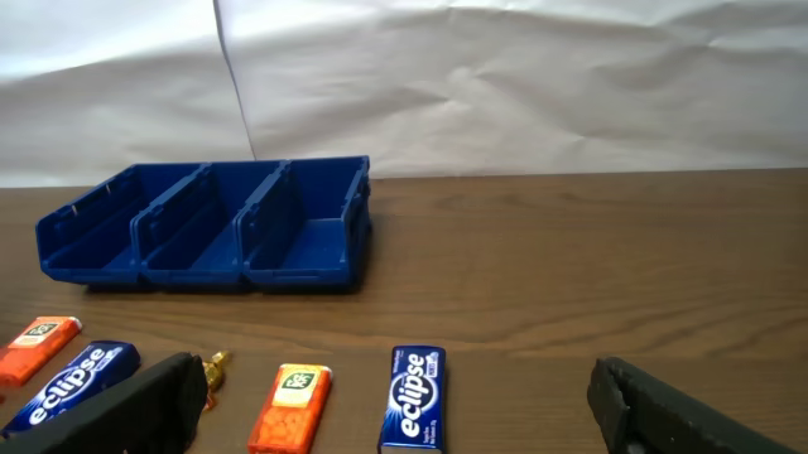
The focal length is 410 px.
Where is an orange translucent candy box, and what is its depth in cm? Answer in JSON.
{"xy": [284, 429], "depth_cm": 25.5}
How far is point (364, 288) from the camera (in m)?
0.397
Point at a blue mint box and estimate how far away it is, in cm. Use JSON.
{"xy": [413, 416], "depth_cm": 23.9}
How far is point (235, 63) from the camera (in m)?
0.525
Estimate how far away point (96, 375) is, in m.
0.287
